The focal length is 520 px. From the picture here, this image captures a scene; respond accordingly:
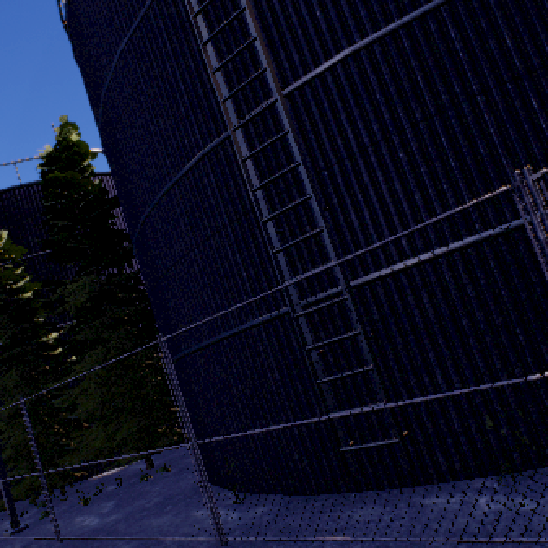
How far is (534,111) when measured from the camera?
22.3ft

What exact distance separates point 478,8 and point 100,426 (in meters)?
14.9

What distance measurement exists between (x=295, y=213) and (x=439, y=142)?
2251 millimetres

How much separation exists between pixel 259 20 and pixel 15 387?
48.2ft

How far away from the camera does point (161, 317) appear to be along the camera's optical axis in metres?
12.1

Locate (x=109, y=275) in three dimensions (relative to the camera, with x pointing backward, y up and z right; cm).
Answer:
(-1781, -8, -577)

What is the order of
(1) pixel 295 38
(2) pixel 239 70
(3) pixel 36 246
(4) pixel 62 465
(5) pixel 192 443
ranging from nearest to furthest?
(5) pixel 192 443, (1) pixel 295 38, (2) pixel 239 70, (4) pixel 62 465, (3) pixel 36 246

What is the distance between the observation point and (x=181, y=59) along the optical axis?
366 inches

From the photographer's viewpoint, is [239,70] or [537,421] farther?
[239,70]

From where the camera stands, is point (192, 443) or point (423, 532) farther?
point (192, 443)

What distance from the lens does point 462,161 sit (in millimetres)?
7018

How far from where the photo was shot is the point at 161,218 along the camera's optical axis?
34.7 ft

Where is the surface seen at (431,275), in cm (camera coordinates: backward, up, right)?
(-711, -4, 208)

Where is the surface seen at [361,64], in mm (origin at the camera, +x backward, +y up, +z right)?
(-7514, 2918, 1197)

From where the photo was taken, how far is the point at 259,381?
892 centimetres

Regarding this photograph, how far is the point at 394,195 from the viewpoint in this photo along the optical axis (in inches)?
288

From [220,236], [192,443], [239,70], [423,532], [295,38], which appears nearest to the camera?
[423,532]

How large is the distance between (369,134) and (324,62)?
4.29ft

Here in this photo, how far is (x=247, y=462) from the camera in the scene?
951cm

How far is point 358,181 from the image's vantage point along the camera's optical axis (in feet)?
24.8

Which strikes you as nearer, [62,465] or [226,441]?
[226,441]

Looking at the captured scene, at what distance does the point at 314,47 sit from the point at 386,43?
1046 millimetres

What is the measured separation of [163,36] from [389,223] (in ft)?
18.2
